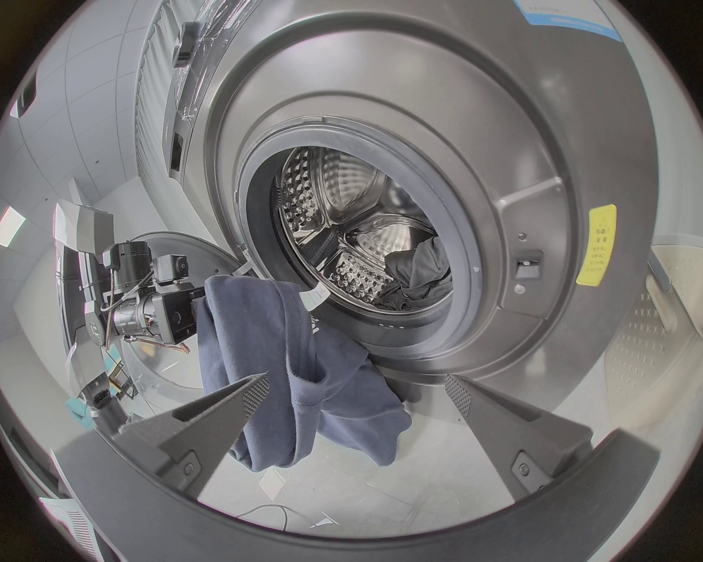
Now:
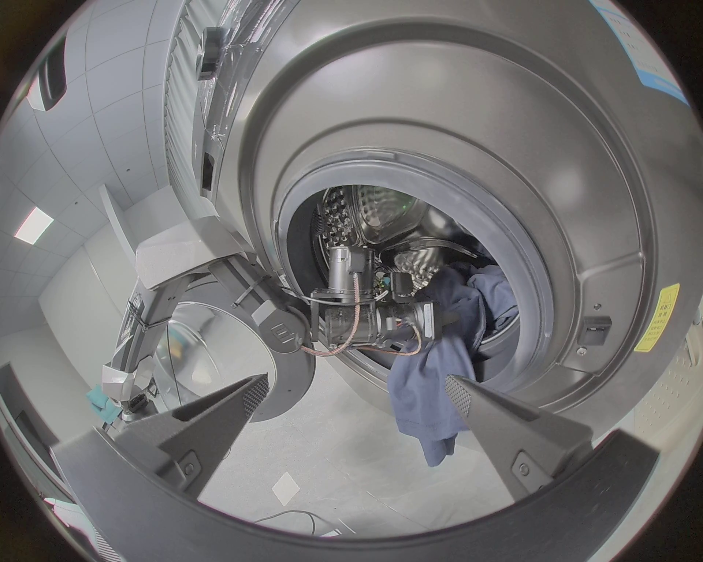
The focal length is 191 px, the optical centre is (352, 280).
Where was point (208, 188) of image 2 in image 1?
[176, 168]
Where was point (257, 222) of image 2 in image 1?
[221, 194]
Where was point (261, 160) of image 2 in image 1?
[224, 135]
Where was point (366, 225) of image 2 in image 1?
[330, 206]
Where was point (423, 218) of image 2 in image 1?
[382, 196]
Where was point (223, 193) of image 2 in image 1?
[189, 173]
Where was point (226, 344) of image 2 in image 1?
hidden
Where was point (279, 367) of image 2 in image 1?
hidden
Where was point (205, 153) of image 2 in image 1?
[175, 134]
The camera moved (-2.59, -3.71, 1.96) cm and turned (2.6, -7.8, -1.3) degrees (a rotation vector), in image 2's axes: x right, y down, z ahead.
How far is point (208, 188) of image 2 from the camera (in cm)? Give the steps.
In image 1: (176, 168)
Lens distortion: too large to triangulate
Estimated depth ≈ 27.7 cm
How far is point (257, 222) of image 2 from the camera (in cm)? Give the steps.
In image 1: (221, 194)
Lens distortion: too large to triangulate
Estimated depth ≈ 24.8 cm
